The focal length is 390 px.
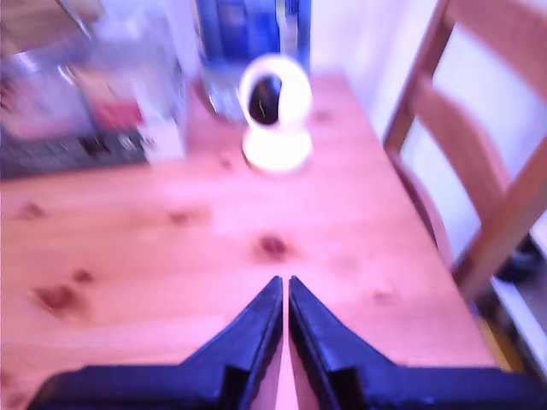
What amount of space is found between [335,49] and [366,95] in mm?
105

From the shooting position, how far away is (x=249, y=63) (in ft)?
1.600

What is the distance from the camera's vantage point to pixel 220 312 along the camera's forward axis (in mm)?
332

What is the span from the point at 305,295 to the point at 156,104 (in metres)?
0.378

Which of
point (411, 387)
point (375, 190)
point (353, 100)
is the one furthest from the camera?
point (353, 100)

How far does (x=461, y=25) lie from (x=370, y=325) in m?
0.416

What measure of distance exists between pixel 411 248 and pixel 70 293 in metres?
0.321

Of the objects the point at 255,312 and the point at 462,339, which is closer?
the point at 255,312

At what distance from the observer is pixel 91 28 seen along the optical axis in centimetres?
50.2

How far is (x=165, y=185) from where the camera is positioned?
0.462 meters

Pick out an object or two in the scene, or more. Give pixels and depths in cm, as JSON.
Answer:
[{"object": "chair", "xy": [479, 171], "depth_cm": 46.6}]

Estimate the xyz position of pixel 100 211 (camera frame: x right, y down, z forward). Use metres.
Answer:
(-0.198, 0.005, 0.430)

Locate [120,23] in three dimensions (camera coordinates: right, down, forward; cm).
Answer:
(-21.0, -24.4, 51.5)

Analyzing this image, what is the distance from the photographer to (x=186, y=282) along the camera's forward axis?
35.6 cm

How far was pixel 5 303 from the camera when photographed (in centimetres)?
34.2

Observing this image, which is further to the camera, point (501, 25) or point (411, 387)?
point (501, 25)

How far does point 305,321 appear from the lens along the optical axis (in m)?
0.097

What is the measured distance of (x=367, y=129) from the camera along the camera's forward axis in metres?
0.544
